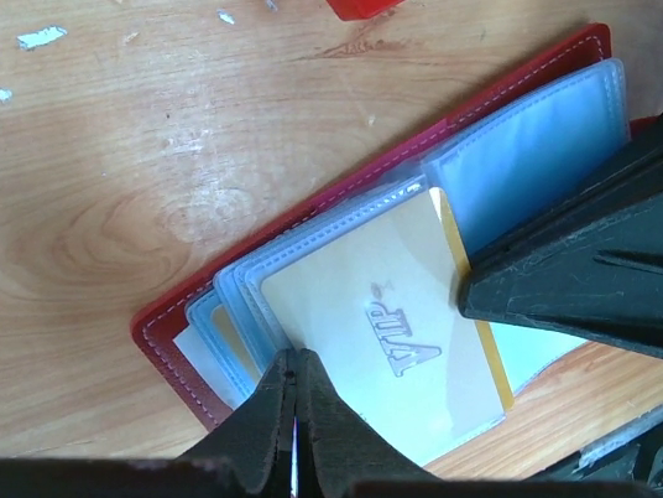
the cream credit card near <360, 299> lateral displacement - 2 cm to the right.
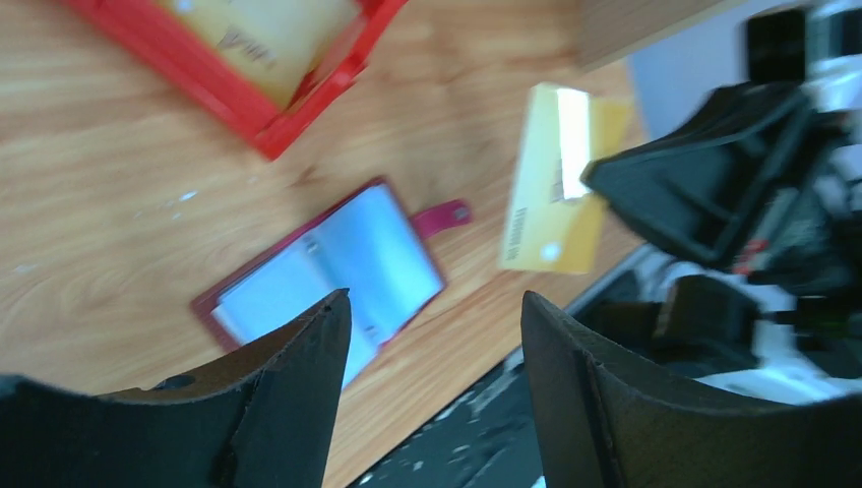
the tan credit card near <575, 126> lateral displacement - 6 cm to the right.
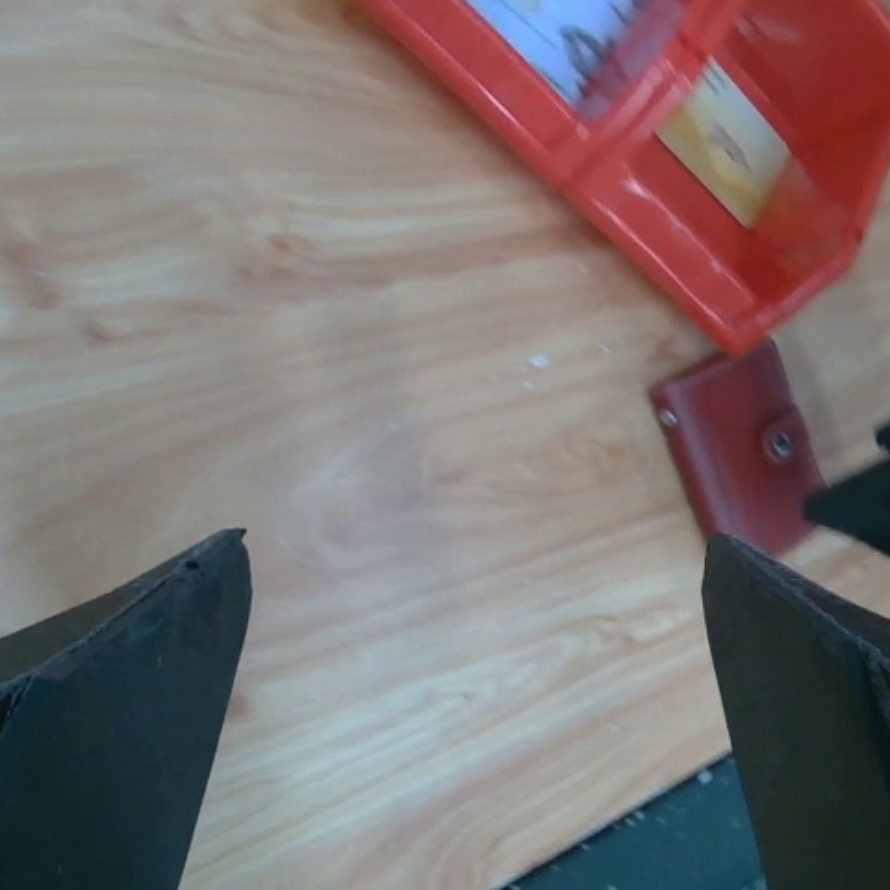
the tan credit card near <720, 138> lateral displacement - 13 cm to the right.
